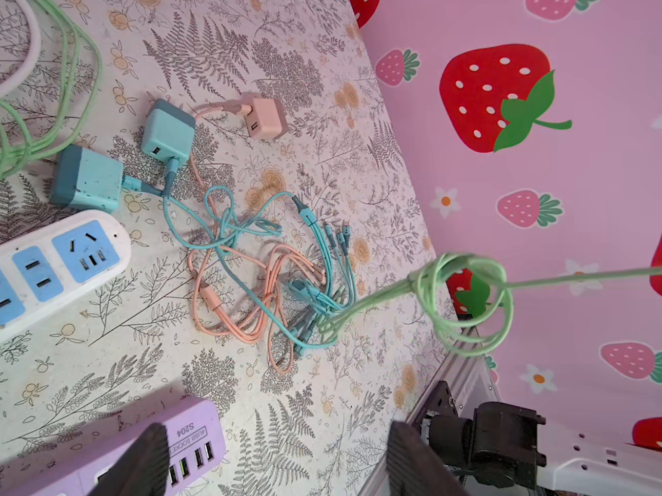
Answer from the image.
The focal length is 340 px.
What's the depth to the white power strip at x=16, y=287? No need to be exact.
It's 0.19 metres away.
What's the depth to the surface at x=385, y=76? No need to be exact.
It's 0.74 metres away.
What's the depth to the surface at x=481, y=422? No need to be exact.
It's 0.48 metres away.
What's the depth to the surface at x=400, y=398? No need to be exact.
It's 0.53 metres away.
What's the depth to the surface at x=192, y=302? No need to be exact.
It's 0.31 metres away.
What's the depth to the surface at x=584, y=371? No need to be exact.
It's 0.70 metres away.
